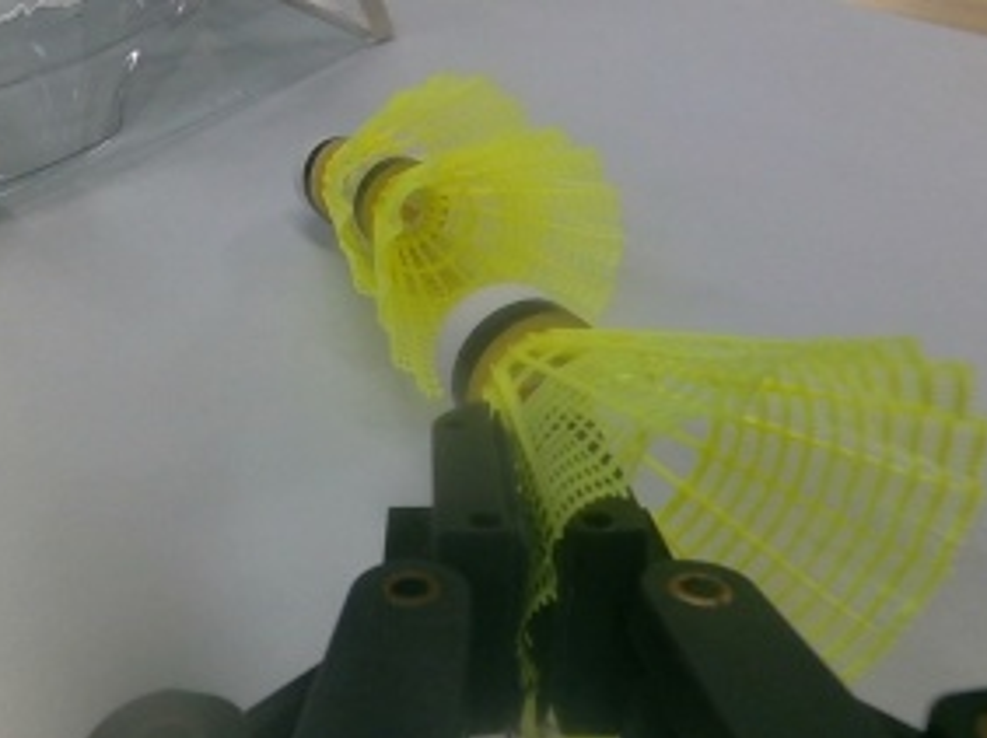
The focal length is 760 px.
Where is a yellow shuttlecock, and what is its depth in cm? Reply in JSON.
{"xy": [460, 218], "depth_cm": 21.1}
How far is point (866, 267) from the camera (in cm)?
20.8
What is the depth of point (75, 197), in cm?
27.9
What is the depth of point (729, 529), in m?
0.131
